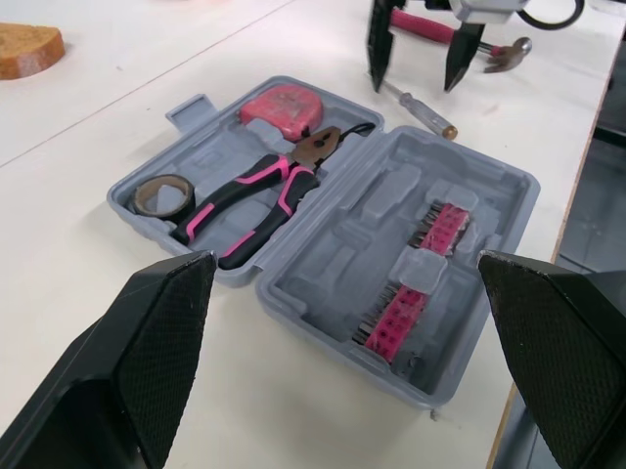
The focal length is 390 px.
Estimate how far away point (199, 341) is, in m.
0.088
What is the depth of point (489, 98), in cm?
38.5
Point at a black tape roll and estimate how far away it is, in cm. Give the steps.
Location: (149, 188)
Edge pixels: (135, 189), (194, 203)
Apparent size = √((194 - 135)² + (203 - 189)²) = 61 px
Real size ≈ 4.4 cm
Distance from the camera = focal length × real size / apparent size = 390 × 4.4 / 61 = 28.1 cm
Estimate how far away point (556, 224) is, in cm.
28.5
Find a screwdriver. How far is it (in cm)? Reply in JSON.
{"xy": [423, 112], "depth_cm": 35.3}
